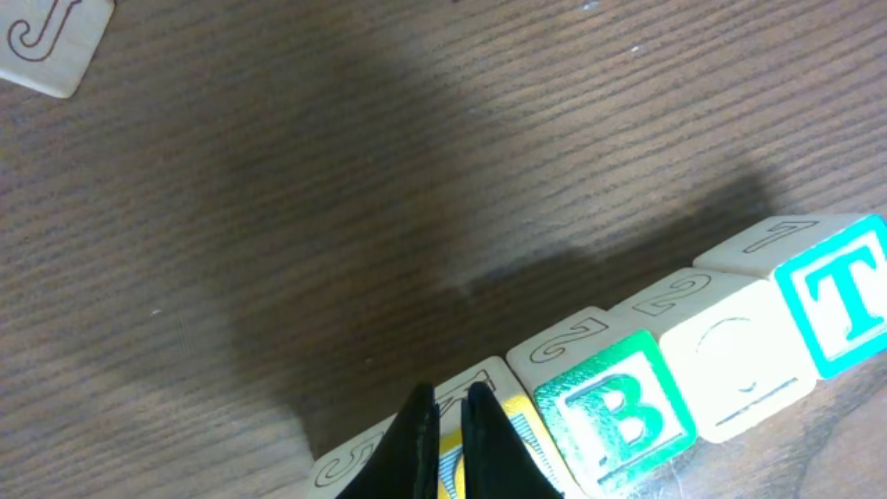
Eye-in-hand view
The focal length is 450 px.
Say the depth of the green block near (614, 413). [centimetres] 10.0 centimetres
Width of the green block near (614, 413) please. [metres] 0.030 metres
